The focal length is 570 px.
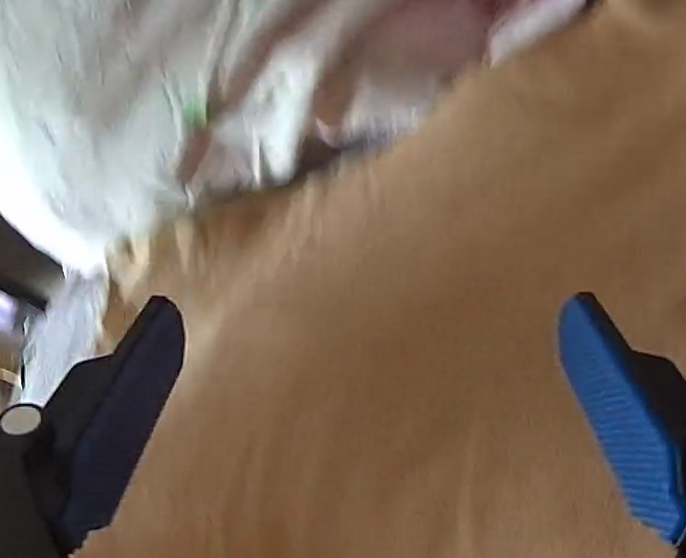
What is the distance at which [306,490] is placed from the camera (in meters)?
0.212

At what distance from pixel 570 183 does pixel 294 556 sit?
0.168 m

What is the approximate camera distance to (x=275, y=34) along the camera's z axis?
23.9 cm

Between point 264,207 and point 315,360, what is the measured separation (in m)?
0.118

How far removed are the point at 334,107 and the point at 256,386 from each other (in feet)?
0.446

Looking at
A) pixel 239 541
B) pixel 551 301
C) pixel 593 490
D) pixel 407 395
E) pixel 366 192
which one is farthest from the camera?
pixel 366 192

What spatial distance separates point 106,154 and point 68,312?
0.324 metres

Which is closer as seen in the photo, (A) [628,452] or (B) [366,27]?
(A) [628,452]

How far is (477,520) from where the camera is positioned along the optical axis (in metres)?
0.154

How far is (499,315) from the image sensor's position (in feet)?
0.579

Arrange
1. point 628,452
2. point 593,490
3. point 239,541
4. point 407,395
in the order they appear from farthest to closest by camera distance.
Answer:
point 239,541 > point 407,395 > point 593,490 > point 628,452

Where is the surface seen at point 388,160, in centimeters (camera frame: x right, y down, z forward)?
(2.1, -5.4, 25.7)

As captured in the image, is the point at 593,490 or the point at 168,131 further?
the point at 168,131

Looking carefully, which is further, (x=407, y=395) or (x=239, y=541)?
(x=239, y=541)

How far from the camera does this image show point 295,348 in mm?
253

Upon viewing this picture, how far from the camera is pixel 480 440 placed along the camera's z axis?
0.539 ft

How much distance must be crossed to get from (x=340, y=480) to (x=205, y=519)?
9.3 centimetres

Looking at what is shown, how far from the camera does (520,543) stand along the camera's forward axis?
14.0 cm

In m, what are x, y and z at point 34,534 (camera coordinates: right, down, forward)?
(-0.037, 0.033, 0.058)

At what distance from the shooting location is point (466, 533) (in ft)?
0.507

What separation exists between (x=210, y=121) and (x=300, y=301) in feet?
0.349

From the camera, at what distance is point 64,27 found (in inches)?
9.94

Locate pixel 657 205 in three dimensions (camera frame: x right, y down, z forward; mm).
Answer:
(87, -17, 139)
